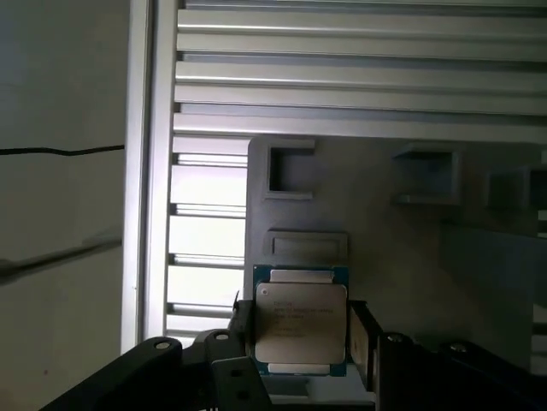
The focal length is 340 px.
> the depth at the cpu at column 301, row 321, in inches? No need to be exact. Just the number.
6
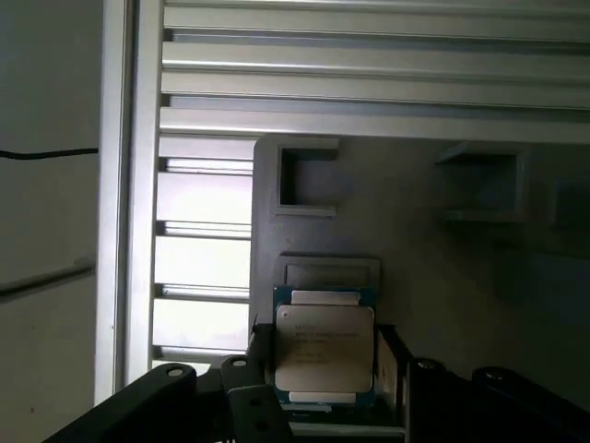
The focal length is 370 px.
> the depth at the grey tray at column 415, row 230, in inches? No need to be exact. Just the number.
9
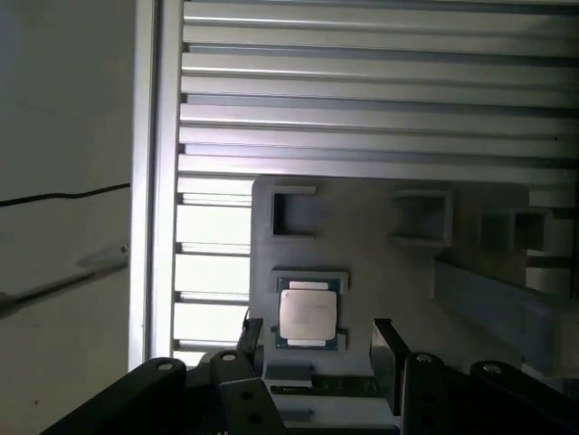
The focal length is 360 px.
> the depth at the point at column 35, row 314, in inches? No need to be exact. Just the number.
45
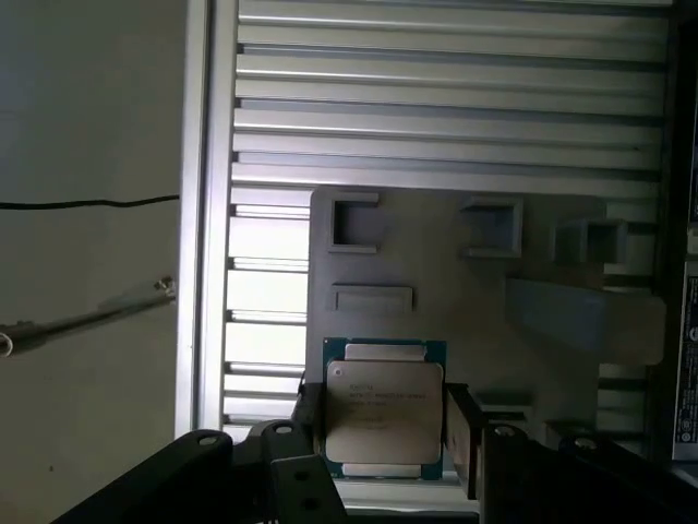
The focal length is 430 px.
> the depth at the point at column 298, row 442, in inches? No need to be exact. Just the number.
4
